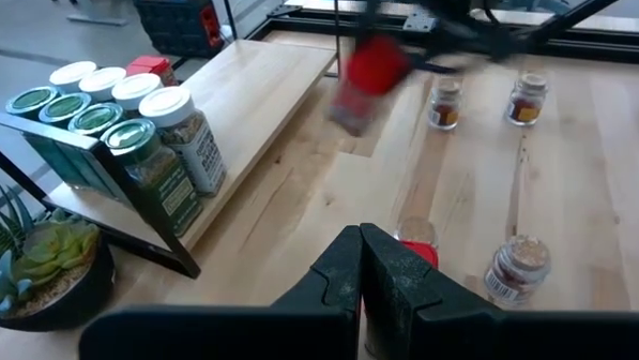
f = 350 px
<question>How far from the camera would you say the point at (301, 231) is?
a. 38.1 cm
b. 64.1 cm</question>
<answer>a. 38.1 cm</answer>
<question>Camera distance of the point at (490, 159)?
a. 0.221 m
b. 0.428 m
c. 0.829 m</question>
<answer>b. 0.428 m</answer>
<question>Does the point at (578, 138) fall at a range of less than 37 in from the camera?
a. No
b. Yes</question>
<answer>b. Yes</answer>
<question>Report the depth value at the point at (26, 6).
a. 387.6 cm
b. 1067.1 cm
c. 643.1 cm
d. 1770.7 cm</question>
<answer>a. 387.6 cm</answer>
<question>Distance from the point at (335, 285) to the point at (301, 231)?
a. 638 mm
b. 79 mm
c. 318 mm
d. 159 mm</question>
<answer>c. 318 mm</answer>
